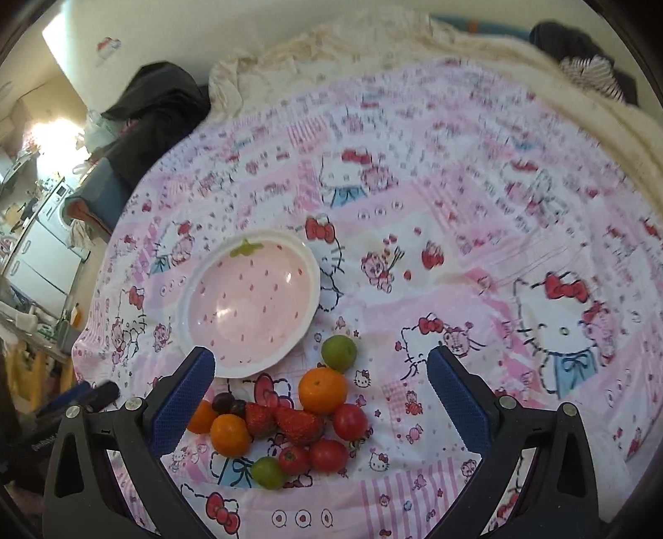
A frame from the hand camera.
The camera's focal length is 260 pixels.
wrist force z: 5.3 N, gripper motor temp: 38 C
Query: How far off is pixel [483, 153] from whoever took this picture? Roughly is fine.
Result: 31 centimeters
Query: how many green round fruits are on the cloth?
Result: There are two green round fruits.
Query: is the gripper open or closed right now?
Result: The gripper is open, with its two blue-padded fingers apart.
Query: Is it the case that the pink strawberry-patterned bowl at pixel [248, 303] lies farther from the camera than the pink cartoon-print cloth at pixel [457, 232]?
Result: yes
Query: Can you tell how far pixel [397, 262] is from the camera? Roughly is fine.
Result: 27 centimeters
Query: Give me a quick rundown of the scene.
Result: A cartoon-print sheet covers a bed-like surface, with a pink dish and a cluster of small red, orange, green and dark fruits on it. Two black gripper fingers with blue pads reach in from the bottom. Dark fabric lies at the far edges, and a cluttered area with white cabinets is visible on the left.
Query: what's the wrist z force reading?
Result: 5.3 N
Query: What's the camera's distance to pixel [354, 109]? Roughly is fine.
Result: 48 centimeters
